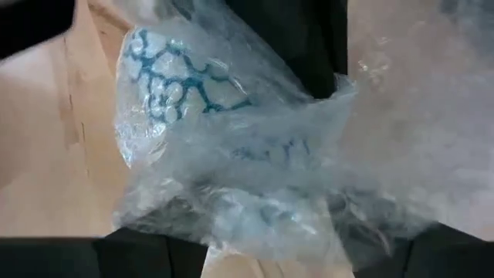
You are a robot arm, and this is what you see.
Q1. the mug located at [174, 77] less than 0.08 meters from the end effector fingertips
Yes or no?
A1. yes

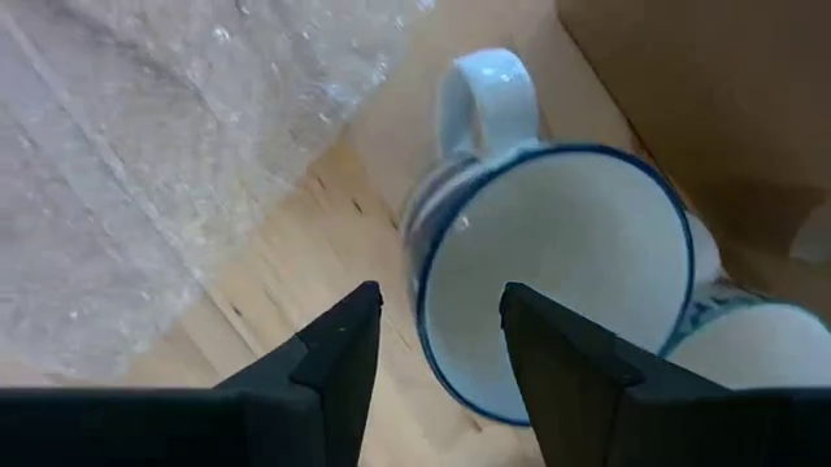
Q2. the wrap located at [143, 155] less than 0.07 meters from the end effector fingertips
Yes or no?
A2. no

